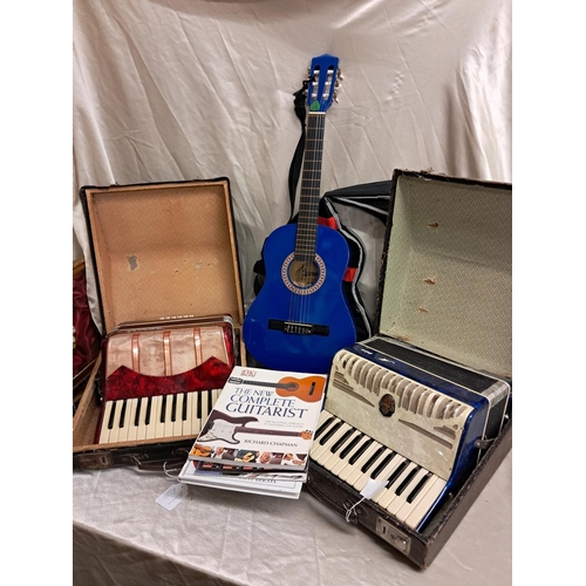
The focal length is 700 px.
> I want to know how far the guitar string @ column 309, row 213 is from the camera. No need to be exact.
approximately 1.7 m
> Is the white key @ column 426, row 503 nearer the camera than the guitar bridge, or is it the reverse?
the white key
> Guess how far the guitar book @ column 263, row 420 is from the lens. No need to be exact.
approximately 1.5 m
> Measure how far the guitar book @ column 263, row 420 and the guitar bridge @ column 298, row 327 are from each other. No need to be exact.
approximately 0.3 m
> In three-dimensional space, how far apart are the white key @ column 426, row 503 and the blue acoustic guitar @ column 304, row 263? No need to be exact.
approximately 0.7 m
